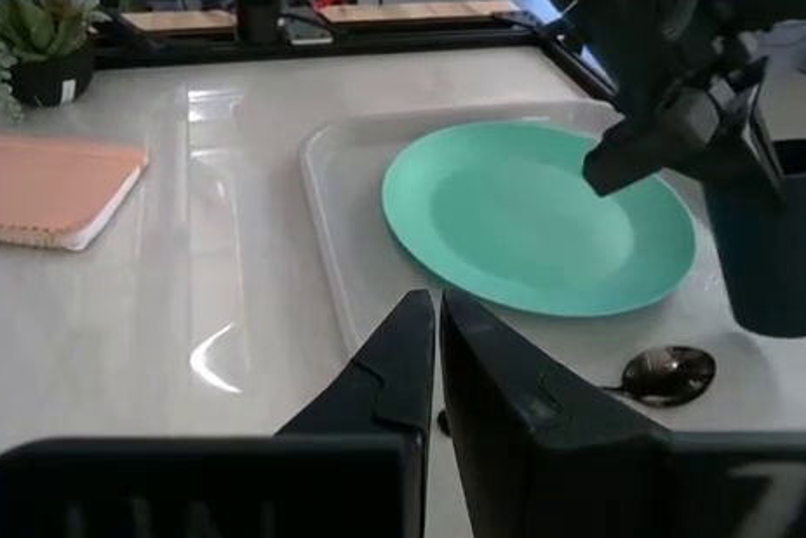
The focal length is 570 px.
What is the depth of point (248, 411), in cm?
31.9
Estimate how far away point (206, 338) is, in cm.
35.6
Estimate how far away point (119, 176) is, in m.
0.463
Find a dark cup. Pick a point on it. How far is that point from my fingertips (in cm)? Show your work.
Where the fingertips would meet: pixel (446, 323), depth: about 10.9 cm
Dark cup: pixel (782, 246), depth: about 31.4 cm
Forward = object depth - fingertip depth = 31.4 - 10.9 = 20.5 cm
Right of the fingertips: about 20.9 cm
Down from the fingertips: about -0.8 cm
Straight-line distance = sqrt(forward^2 + right^2 + down^2) = sqrt(20.5^2 + 20.9^2 + (-0.8)^2) = 29.3 cm
